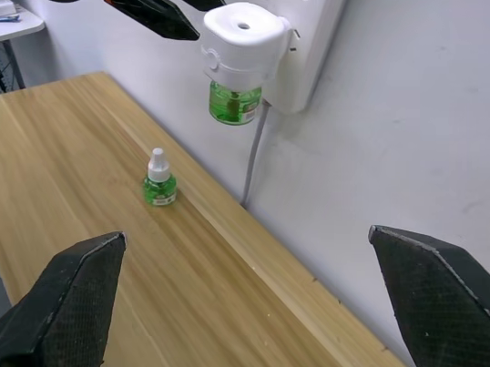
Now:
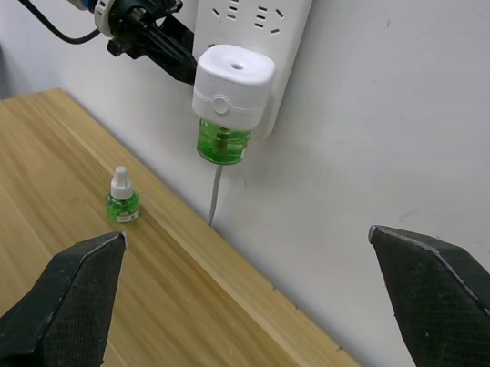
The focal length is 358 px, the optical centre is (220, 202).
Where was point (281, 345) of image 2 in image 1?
[320, 340]
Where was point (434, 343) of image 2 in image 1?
on the gripper
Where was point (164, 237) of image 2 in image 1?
[200, 221]
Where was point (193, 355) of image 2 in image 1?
[226, 344]
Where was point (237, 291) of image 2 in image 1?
[274, 281]
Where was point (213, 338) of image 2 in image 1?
[247, 328]
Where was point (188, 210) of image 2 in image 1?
[226, 195]
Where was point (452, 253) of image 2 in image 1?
on the gripper
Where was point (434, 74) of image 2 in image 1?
out of view
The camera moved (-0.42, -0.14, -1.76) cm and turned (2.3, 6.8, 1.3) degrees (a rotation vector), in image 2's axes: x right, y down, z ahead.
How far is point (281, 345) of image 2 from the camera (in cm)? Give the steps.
In image 1: (320, 340)
Lens distortion: small
Corrected for the turn = (320, 340) rotated by (-2.3, -6.8, -1.3) degrees = (280, 351)
Disparity in y = 351 − 345 = 6 px, too small to triangulate
Depth ≈ 36.2 cm
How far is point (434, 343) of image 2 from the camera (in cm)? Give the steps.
In image 1: it moves with the camera, so can't triangulate
Depth ≈ 7.2 cm
